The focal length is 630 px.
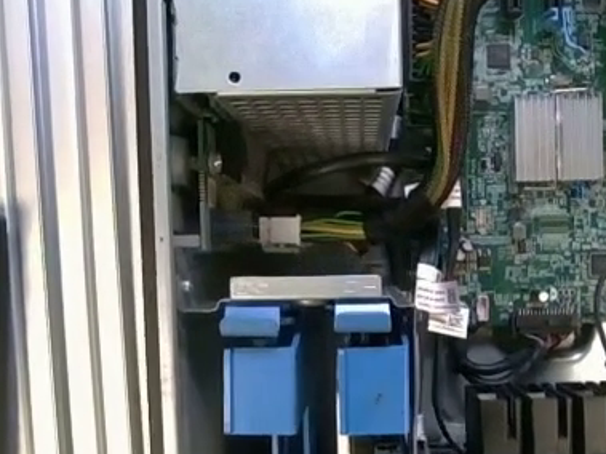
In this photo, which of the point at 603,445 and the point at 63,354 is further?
the point at 63,354

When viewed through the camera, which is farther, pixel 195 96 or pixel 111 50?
pixel 111 50

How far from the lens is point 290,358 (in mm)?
185

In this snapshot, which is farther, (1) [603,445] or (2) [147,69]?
(1) [603,445]

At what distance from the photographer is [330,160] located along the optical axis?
240mm

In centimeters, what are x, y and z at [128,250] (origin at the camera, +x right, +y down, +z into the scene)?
(-9.5, 1.3, 35.8)

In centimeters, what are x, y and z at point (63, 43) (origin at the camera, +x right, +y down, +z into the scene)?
(-12.9, -9.9, 36.4)

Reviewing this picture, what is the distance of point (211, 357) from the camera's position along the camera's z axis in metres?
0.202

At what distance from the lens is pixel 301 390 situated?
195mm

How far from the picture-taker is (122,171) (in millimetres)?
360

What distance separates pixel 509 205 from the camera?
12.40 inches

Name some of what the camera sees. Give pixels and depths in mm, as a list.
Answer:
- disk [374,390]: 182 mm

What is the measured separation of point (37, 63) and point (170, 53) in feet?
0.705

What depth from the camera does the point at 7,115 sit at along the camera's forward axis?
364mm

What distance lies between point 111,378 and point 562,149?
0.887ft

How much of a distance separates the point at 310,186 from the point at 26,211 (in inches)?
7.38

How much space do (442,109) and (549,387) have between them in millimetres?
125

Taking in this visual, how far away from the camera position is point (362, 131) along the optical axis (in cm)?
23.2
